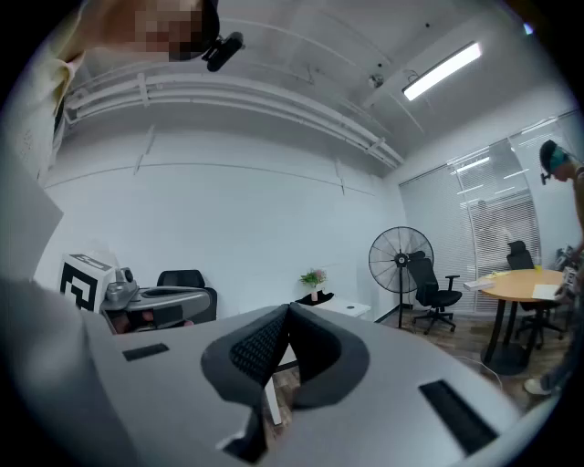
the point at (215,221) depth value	109 cm
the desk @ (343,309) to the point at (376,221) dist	167 cm
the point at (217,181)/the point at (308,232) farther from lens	the point at (308,232)
